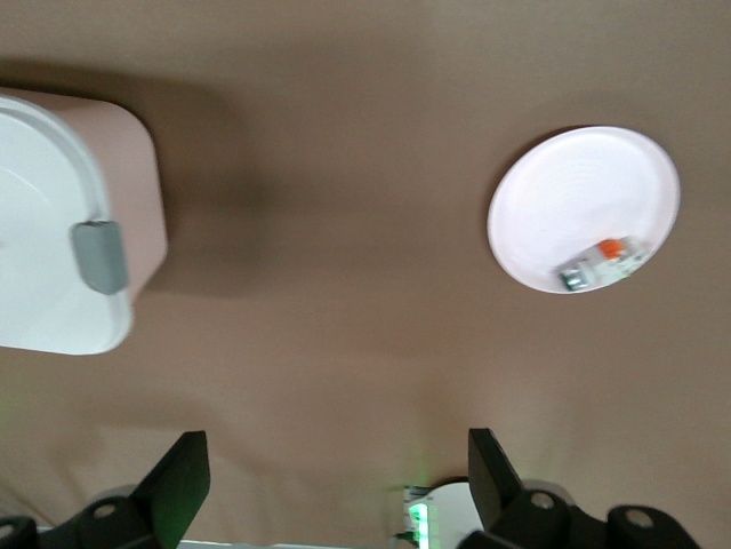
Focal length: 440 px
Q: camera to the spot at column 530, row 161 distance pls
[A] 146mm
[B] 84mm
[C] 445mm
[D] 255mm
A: [C]
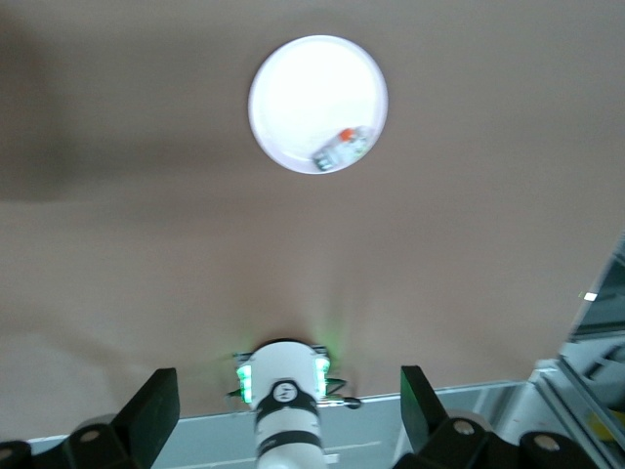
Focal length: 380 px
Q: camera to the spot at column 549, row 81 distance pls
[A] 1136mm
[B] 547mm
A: [B]
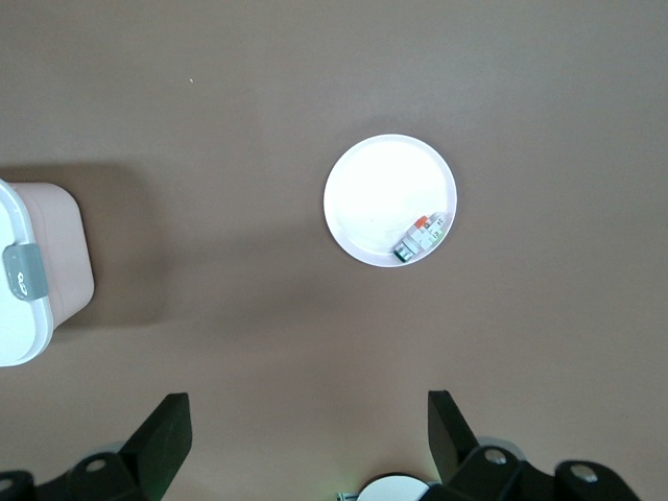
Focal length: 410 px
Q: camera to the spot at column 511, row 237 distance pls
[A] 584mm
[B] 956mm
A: [A]
